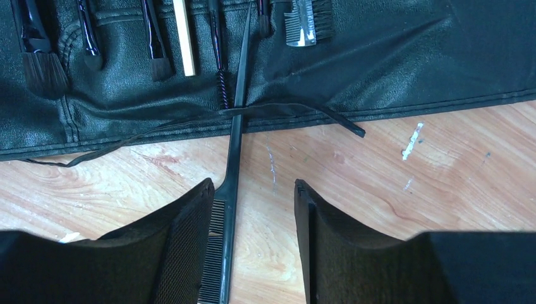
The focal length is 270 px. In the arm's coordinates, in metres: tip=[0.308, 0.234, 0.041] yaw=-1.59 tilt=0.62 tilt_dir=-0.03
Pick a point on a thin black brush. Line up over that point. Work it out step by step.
Thin black brush: at (45, 76)
Going straight down, the gripper lands at: (255, 170)
Gap right in the image ≈ -0.115 m
Gap up in the image ≈ 0.058 m
Image right, in the arm's axes = (cos(yaw), sin(yaw)) = (cos(-1.59), sin(-1.59)) = (-0.019, -1.000)
Image up, in the arm's axes = (-sin(yaw), cos(yaw)) = (1.000, -0.019)
Move = gap right × image right + gap up × image up = -0.115 × (-0.019, -1.000) + 0.058 × (1.000, -0.019) = (0.060, 0.114) m
Target = tip + move = (0.308, 0.234) + (0.060, 0.114) = (0.368, 0.348) m
Length of the move = √(0.060² + 0.114²) = 0.129 m
Lined up before moving (within 0.02 m)? 0.129 ≥ 0.02, so no
